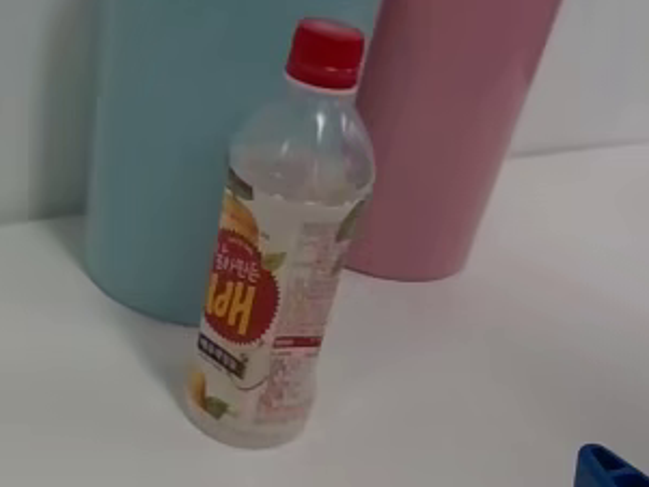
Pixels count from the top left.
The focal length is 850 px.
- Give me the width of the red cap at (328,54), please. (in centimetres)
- 3.0 centimetres
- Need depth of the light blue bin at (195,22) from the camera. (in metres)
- 0.426 metres
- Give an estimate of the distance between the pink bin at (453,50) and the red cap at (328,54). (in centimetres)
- 20.7 centimetres
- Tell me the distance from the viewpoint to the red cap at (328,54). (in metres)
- 0.350 metres
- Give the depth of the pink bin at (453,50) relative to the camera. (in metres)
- 0.531 metres
